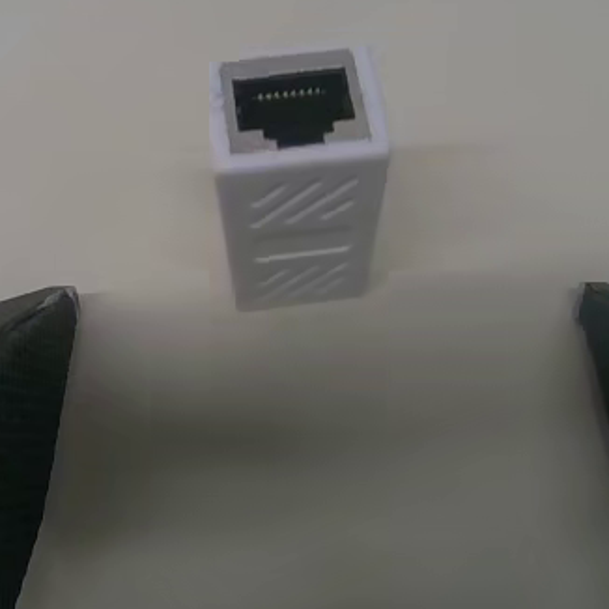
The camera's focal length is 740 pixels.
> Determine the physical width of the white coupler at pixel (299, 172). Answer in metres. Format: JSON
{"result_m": 0.020}
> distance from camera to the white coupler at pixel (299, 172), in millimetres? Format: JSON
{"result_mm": 86}
